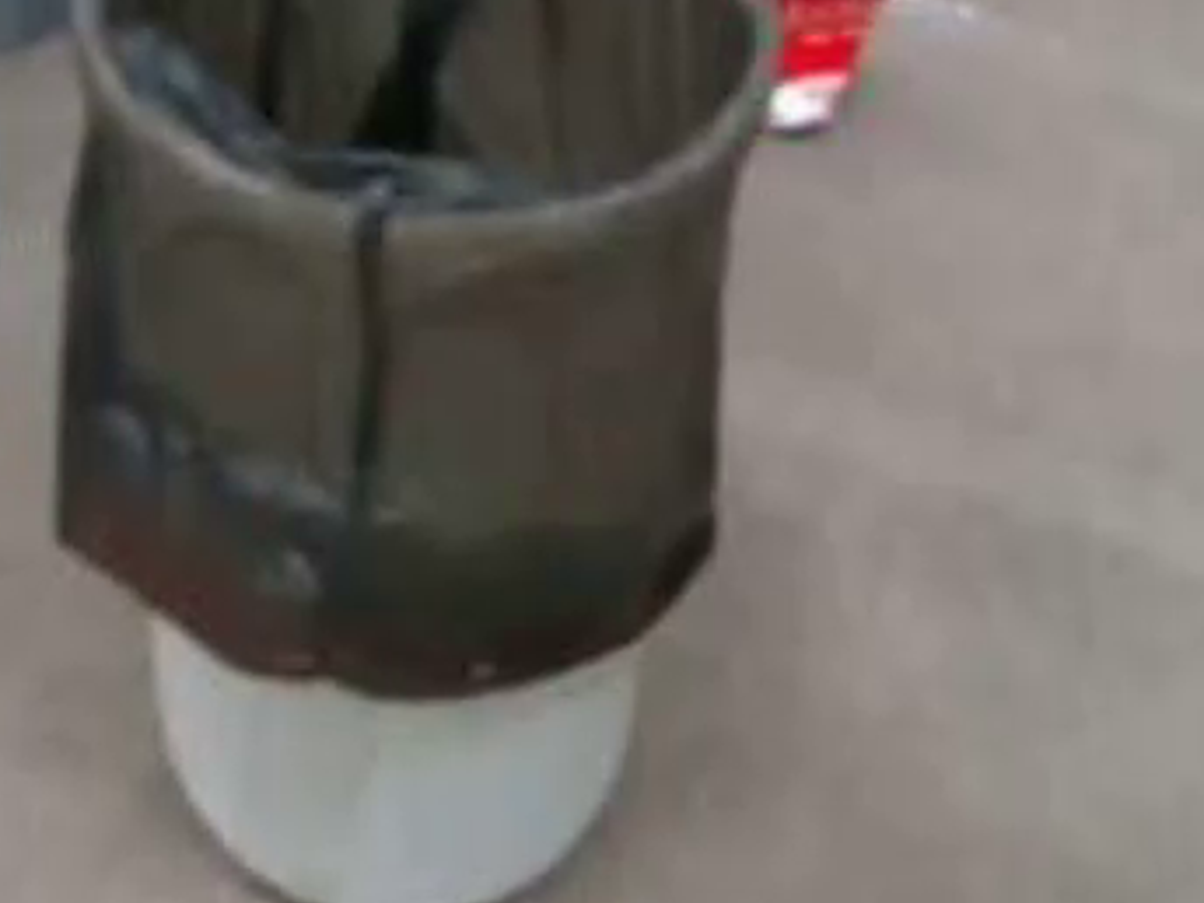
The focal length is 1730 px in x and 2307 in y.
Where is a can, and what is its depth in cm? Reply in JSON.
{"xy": [397, 320], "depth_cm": 49.2}
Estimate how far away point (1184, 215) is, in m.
1.037
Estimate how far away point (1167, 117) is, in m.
1.121
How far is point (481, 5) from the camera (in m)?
0.702
